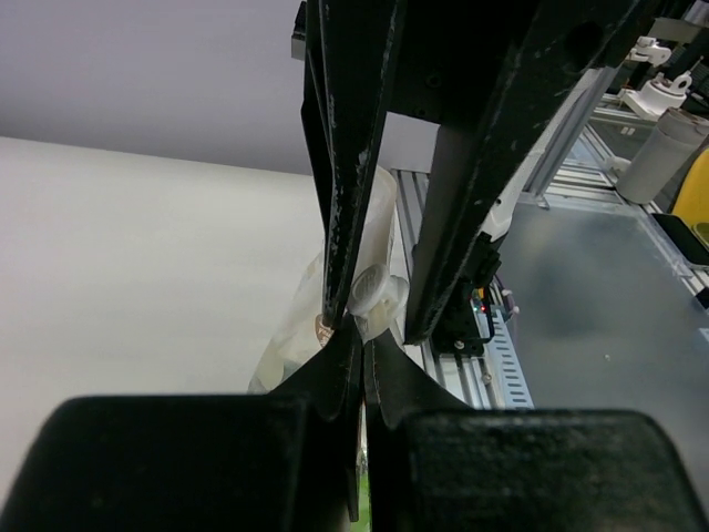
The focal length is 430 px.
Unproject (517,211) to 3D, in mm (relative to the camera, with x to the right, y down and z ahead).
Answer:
(297, -105, 813)

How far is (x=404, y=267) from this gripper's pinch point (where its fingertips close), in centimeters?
49.2

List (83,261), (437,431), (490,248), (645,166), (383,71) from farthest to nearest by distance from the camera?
1. (645,166)
2. (83,261)
3. (490,248)
4. (383,71)
5. (437,431)

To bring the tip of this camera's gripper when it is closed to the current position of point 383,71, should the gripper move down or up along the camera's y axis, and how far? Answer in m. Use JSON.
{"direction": "up", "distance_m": 0.061}

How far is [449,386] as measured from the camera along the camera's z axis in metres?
0.524

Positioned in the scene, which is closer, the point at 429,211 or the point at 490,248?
the point at 429,211

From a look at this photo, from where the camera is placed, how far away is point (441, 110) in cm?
14.2

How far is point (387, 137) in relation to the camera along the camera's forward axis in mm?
783

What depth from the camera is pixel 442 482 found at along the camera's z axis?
0.099ft

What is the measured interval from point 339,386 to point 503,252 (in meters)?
0.684

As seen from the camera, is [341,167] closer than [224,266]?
Yes

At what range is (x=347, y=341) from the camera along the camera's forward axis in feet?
0.367

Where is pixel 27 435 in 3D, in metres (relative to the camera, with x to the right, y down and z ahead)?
(-0.310, 0.156, 0.398)

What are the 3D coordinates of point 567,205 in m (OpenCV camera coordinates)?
(0.415, -0.122, 0.861)

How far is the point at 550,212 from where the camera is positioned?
0.837 meters

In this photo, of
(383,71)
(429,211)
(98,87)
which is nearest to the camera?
(383,71)

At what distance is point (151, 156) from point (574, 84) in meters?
0.756

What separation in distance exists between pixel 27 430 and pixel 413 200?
618 mm

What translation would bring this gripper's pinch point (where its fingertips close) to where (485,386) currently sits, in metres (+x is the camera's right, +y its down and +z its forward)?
(0.155, 0.129, 0.385)

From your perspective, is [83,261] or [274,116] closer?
[83,261]

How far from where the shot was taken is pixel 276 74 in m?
0.682

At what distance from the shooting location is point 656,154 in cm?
85.0

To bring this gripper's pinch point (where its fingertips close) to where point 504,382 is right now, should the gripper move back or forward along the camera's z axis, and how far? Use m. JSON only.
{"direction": "forward", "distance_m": 0.392}

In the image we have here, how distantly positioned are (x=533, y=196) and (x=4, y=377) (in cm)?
85.4

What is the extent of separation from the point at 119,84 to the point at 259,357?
19.88 inches

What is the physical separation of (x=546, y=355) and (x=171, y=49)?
0.704m

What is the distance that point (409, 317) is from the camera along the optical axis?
0.399ft
